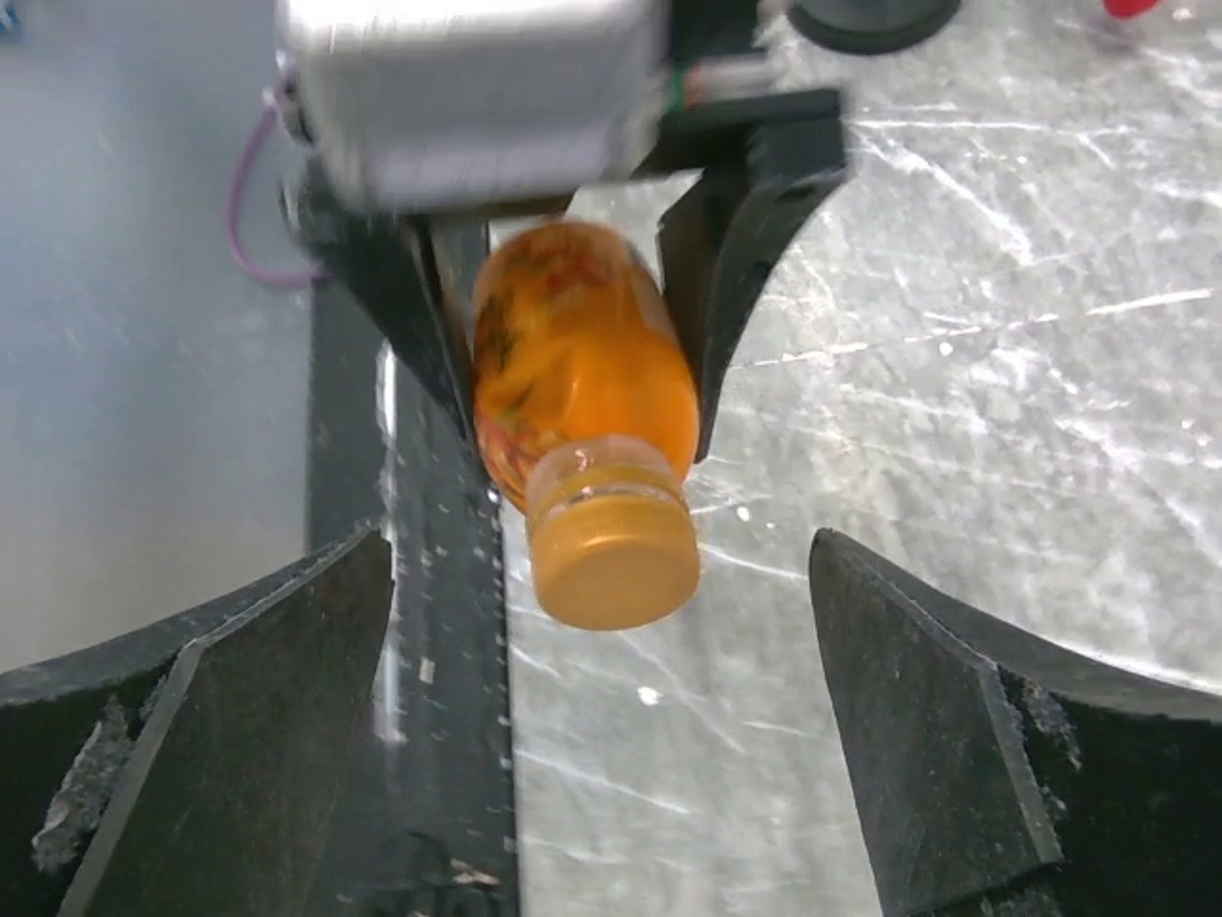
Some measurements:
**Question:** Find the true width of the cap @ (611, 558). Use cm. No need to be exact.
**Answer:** about 4 cm

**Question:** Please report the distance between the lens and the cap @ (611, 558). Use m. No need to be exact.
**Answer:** about 0.16 m

